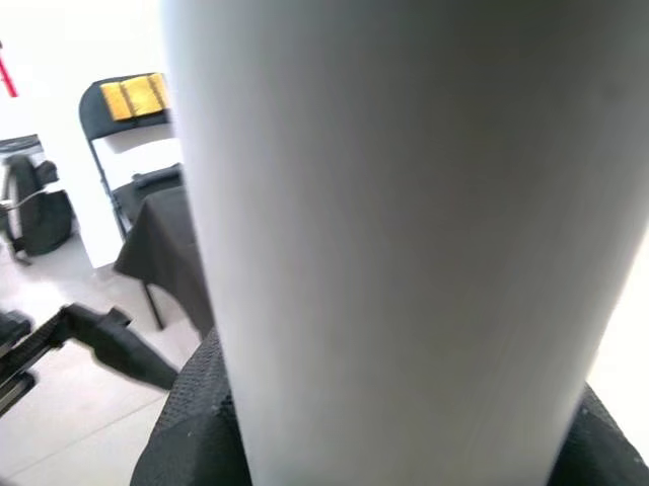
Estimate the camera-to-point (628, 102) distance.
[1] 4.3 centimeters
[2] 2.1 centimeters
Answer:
[1] 4.3 centimeters
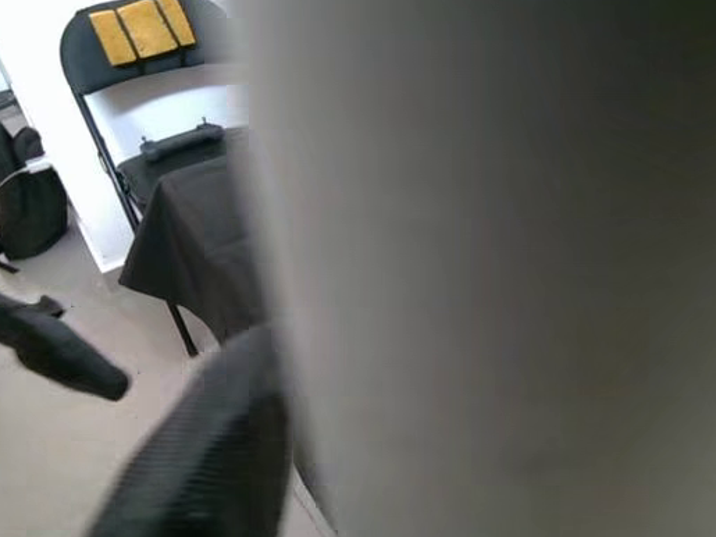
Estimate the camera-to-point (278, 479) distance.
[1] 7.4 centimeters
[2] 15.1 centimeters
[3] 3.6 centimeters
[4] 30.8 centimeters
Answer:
[1] 7.4 centimeters
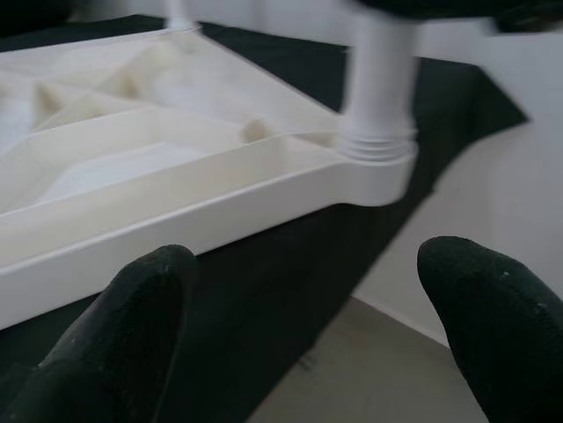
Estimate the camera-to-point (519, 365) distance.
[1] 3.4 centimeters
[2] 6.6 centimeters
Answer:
[2] 6.6 centimeters
